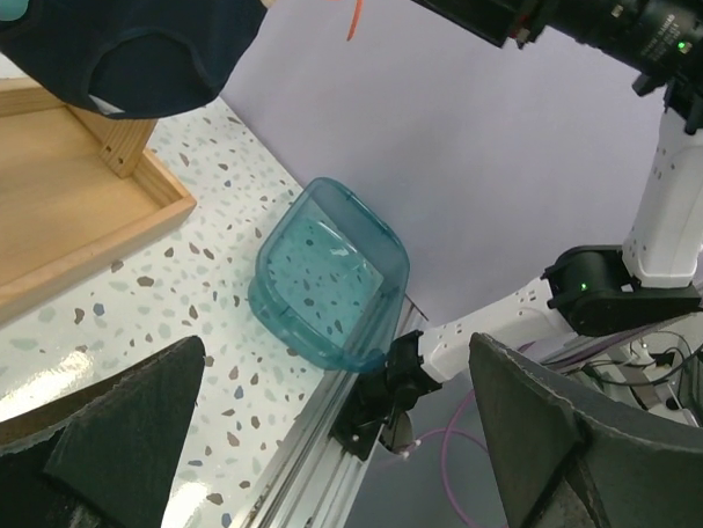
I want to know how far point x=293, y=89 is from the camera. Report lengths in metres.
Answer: approximately 0.854m
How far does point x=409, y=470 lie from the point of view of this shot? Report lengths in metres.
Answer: approximately 0.698m
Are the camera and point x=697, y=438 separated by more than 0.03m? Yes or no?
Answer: yes
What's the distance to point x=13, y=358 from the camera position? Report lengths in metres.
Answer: approximately 0.435m
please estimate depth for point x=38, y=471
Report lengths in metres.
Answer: approximately 0.071m
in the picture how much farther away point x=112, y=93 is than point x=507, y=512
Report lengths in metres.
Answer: approximately 0.324m
